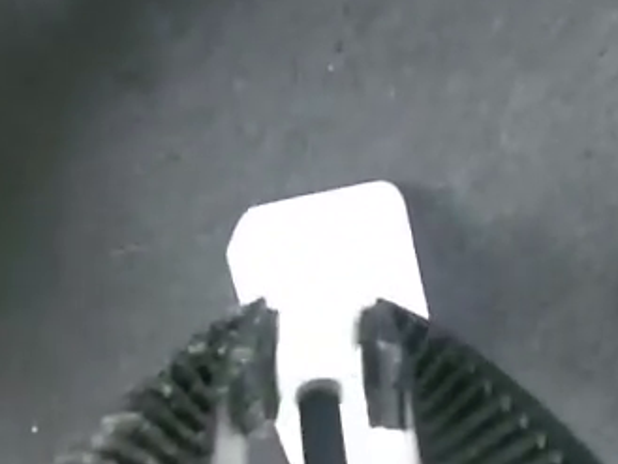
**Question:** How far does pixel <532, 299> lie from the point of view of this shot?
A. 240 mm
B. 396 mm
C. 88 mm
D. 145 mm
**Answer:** D

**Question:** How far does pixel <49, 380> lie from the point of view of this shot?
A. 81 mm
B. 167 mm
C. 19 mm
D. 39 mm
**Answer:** B

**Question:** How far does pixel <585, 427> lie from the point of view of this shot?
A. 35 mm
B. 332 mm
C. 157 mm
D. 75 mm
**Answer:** C

